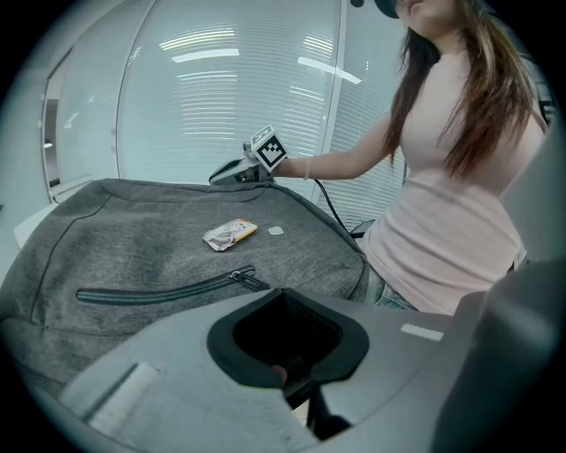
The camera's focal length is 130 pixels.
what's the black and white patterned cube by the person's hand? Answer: It looks like a fiducial marker cube attached to a hand-held device.
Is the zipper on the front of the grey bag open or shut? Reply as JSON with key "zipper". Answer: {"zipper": "shut"}
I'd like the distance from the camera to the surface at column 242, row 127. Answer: 47.7 cm
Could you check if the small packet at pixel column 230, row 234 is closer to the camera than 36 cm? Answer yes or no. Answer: yes
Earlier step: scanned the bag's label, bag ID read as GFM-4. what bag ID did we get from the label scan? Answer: The bag ID from the label scan was GFM-4.
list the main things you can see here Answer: I can see a grey backpack, a small shiny wrapper, a small white tag or scrap, a person in a pale top, a device with a marker cube, glass partitions with blinds, and part of the gripper in the foreground.
